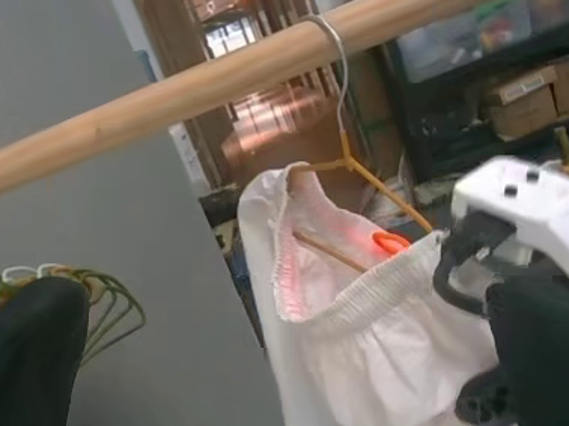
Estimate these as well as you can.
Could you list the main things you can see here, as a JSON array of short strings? ["wooden rod", "hangers", "white fabric item", "cardboard boxes", "shelves", "plastic bins", "grey panel", "black and white gripper parts"]
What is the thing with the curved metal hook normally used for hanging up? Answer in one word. Clothes
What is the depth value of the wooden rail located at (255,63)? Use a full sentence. From the lens, the wooden rail located at (255,63) is about 30.0 cm away.
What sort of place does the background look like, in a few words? A cluttered storage or workshop area
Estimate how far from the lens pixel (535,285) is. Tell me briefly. The camera is separated from pixel (535,285) by 9.9 cm.
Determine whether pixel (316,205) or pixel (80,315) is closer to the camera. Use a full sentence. In this photo, of pixel (316,205) and pixel (80,315), the one closer to the camera is pixel (80,315).
